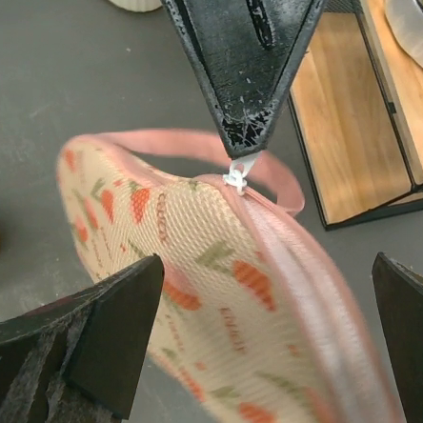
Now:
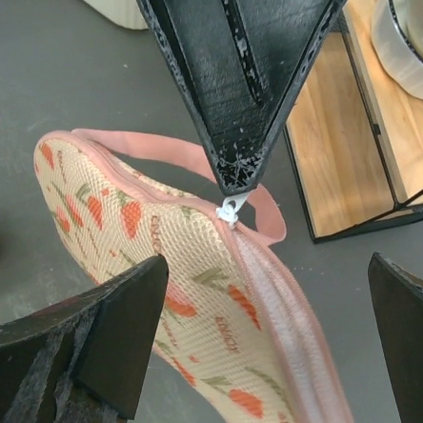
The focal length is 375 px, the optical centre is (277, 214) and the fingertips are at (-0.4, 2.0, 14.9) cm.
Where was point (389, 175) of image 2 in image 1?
[405, 155]
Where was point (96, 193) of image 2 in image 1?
[109, 186]
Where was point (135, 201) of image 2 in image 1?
[146, 188]
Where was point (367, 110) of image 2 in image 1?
[381, 88]
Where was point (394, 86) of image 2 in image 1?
[410, 62]
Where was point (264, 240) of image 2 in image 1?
[278, 208]
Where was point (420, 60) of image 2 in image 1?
out of view
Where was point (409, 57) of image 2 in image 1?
out of view
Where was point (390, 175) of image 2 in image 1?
[406, 155]
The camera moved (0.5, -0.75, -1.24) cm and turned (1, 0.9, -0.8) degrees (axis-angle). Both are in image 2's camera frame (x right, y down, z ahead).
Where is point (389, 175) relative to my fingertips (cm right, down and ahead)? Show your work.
In image 1: (405, 155)
Lens distortion: small
With the camera's turn undone = (405, 155) rotated by (-1, -0.9, 0.8) degrees = (399, 164)
Shift in y = 164 − 175 = -11 px
Pixels from centre = 164 − 214 = -50 px
Depth = (focal length × move down − pixels from centre × move ahead) ÷ shift = (375 × (-0.75) − (-50) × (-1.24)) ÷ (-11) = (-281.25 − 62) ÷ (-11) = -343.25 ÷ (-11) = 31.2 cm
Right of the camera = (x − centre x) × depth ÷ focal length = (389 − 277) × 31.2 ÷ 375 = 9.3 cm
Down from the camera = (y − centre y) × depth ÷ focal length = (175 − 214) × 31.2 ÷ 375 = -3.2 cm
From the fingertips = (right, down, depth) − fingertips = (9.3, -3.2, 31.2) − (-0.4, 2.0, 14.9) = (9.7, -5.2, 16.3) cm
If I closed now, would that point be between the fingertips? no
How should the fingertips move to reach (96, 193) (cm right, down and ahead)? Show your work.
In image 1: (109, 186)
Lens distortion: small
With the camera's turn undone = (109, 186) rotated by (-1, -0.9, 0.8) degrees = (102, 190)
Shift in x = 102 − 96 = 6 px, too small to triangulate
Estimated depth ≈ 20.1 cm
Right of the camera = (x − centre x) × depth ÷ focal length = (96 − 277) × 20.1 ÷ 375 = -9.7 cm
Down from the camera = (y − centre y) × depth ÷ focal length = (193 − 214) × 20.1 ÷ 375 = -1.1 cm
From the fingertips = (right, down, depth) − fingertips = (-9.7, -1.1, 20.1) − (-0.4, 2.0, 14.9) = (-9.3, -3.1, 5.2) cm
If I closed now, would that point be between the fingertips? no
